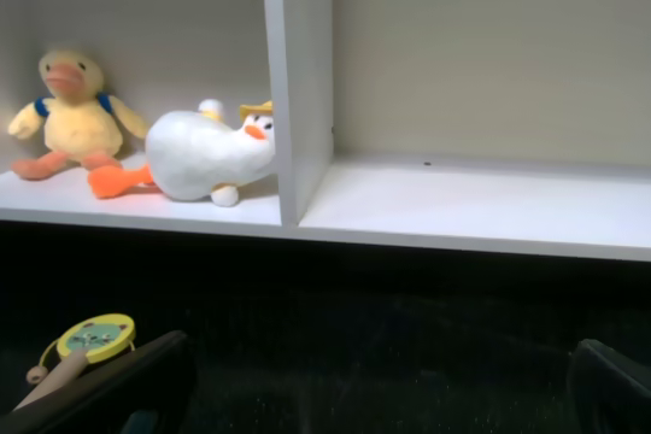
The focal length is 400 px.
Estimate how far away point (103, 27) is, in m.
0.41
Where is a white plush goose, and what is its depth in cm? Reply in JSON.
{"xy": [205, 157], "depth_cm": 31.0}
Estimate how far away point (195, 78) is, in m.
0.43
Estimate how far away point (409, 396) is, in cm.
28.1
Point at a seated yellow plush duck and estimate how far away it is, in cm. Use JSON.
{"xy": [65, 109], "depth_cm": 37.7}
